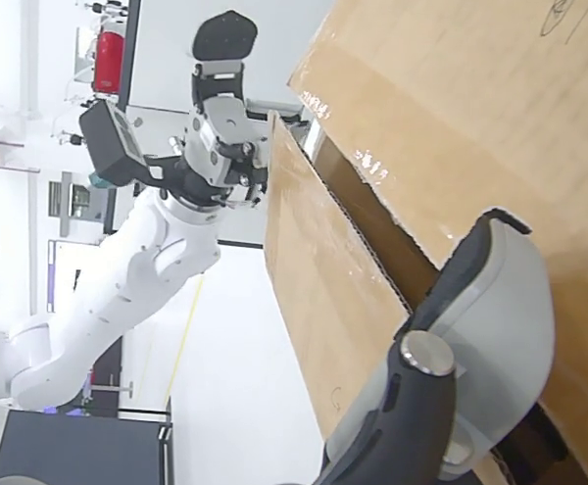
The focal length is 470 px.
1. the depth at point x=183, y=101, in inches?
35.0 in.
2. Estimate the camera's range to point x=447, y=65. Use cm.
18.1 cm.
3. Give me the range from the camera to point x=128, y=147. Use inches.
14.2 in.
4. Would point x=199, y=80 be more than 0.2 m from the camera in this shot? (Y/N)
Y.
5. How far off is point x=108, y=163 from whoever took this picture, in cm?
35.2 cm.
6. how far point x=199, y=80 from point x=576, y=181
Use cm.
31.6 cm.
